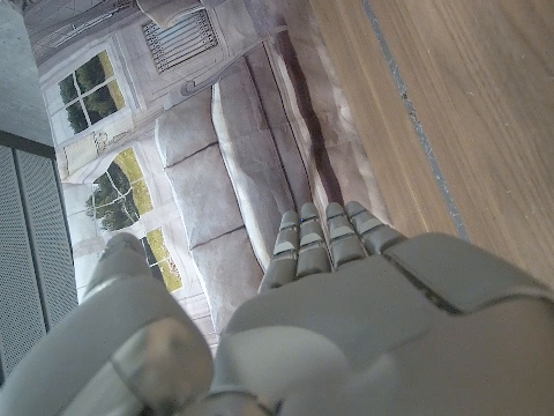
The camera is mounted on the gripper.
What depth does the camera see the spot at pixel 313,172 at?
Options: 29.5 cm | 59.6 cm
59.6 cm
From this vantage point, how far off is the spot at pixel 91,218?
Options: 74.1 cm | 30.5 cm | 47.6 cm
74.1 cm
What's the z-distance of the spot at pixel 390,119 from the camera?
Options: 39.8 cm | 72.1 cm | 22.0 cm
39.8 cm
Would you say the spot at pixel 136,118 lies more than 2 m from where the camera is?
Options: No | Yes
No
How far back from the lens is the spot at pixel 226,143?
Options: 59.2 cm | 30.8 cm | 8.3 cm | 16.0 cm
59.2 cm
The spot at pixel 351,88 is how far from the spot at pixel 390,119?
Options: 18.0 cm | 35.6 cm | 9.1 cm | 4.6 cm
18.0 cm
